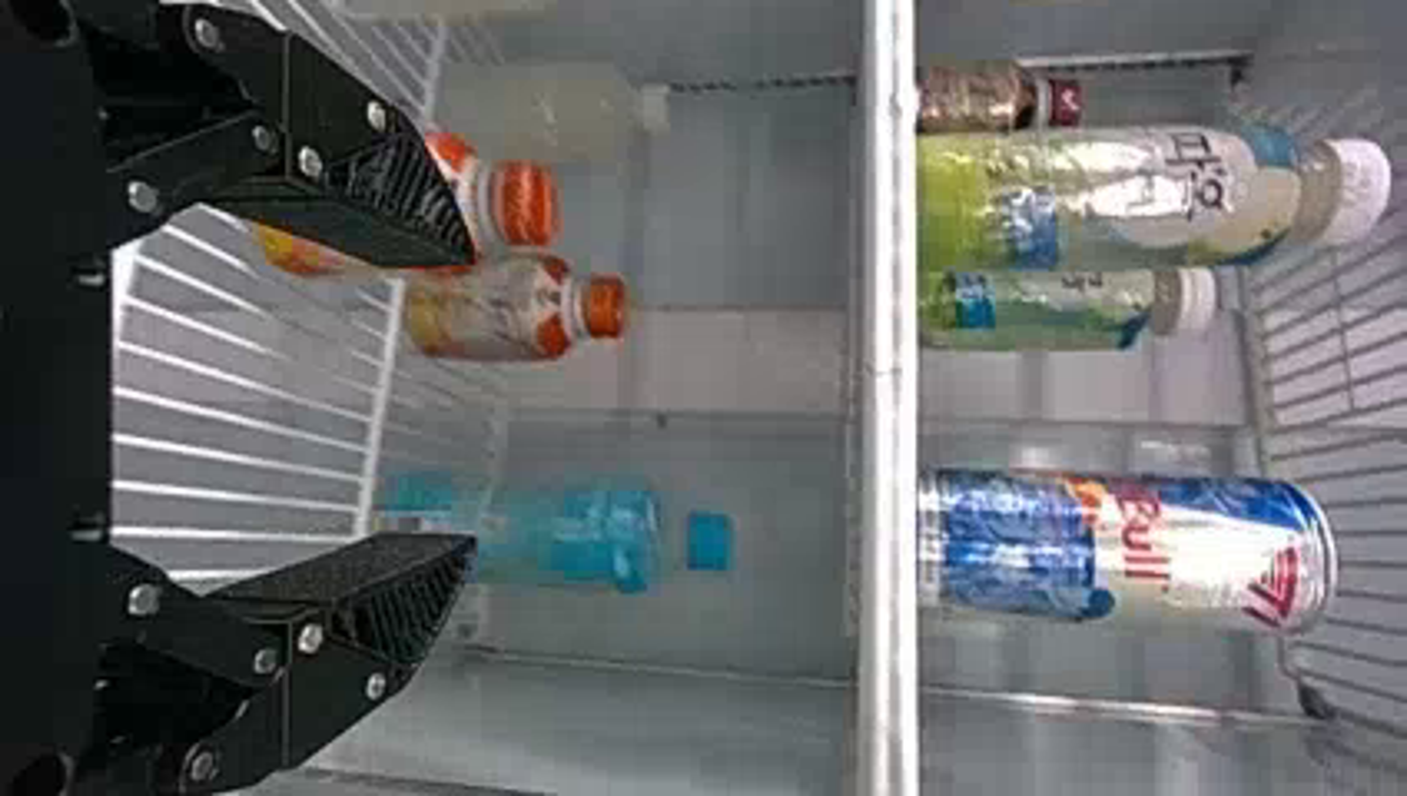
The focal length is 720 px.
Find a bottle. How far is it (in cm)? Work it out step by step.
Pixel: (506, 313)
Edges: (406, 308), (625, 308)
Span in the image = 625 - 406 = 219 px
Real span: about 13.2 cm
Distance = focal length * real span / span in the image = 720 * 13.2 / 219 = 43.4 cm
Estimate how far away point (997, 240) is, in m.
0.278
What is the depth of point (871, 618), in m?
0.198
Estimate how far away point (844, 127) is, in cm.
59.8
